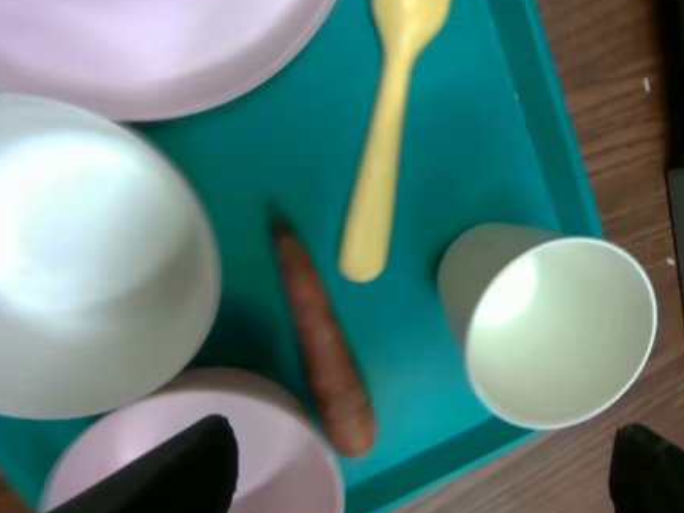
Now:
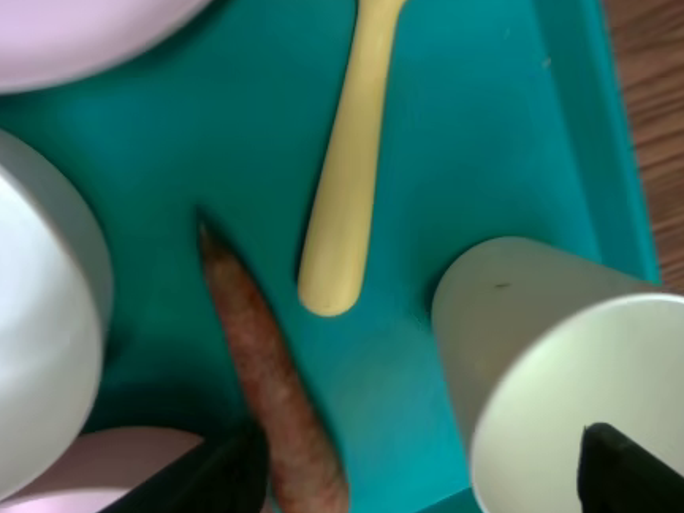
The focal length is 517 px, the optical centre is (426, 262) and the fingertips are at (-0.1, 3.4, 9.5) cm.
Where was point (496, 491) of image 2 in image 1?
[488, 380]
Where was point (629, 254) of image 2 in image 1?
[582, 228]
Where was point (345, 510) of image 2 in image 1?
[372, 439]
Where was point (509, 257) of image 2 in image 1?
[493, 229]
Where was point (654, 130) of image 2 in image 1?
[600, 144]
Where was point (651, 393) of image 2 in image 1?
[591, 313]
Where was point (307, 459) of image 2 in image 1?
[345, 388]
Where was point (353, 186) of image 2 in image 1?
[380, 183]
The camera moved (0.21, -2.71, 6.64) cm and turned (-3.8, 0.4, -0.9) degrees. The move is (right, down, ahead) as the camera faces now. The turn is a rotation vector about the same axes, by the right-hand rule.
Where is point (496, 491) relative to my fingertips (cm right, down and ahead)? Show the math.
Match in image 1: (488, 380)
Lens distortion: small
Without the rotation = (488, 380) rotated by (3.8, -0.4, 0.9) degrees = (482, 345)
Disparity in y = 345 - 491 = -146 px
Pixels from centre = 345 - 262 = 83 px
Depth = (focal length · move down - pixels from centre · move ahead) / disparity = (517 · (-2.71) - 83 · 6.64) / (-146) = (-1401.07 - 551.12) / (-146) = -1952.19 / (-146) = 13.4 cm
Right of the camera = (x - centre x) · depth / focal length = (496 - 426) · 13.4 / 517 = 1.8 cm
Down from the camera = (y - centre y) · depth / focal length = (491 - 262) · 13.4 / 517 = 5.9 cm
From the fingertips = (right, down, depth) - fingertips = (1.8, 5.9, 13.4) - (-0.1, 3.4, 9.5) = (1.9, 2.5, 3.9) cm
Between the fingers? no
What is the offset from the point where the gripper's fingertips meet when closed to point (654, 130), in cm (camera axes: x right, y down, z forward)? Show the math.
Match in image 1: (600, 144)
Lens distortion: small
Without the rotation = (600, 144) rotated by (3.8, -0.4, 0.9) degrees = (601, 110)
Disparity in x = 601 - 654 = -53 px
Pixels from centre = 601 - 426 = 175 px
Depth = (focal length · move right - pixels from centre · move ahead) / disparity = (517 · 0.21 - 175 · 6.64) / (-53) = (108.57 - 1162) / (-53) = -1053.43 / (-53) = 19.9 cm
Right of the camera = (x - centre x) · depth / focal length = (654 - 426) · 19.9 / 517 = 8.8 cm
Down from the camera = (y - centre y) · depth / focal length = (130 - 262) · 19.9 / 517 = -5.1 cm
From the fingertips = (right, down, depth) - fingertips = (8.8, -5.1, 19.9) - (-0.1, 3.4, 9.5) = (8.9, -8.5, 10.4) cm
Between the fingers? no
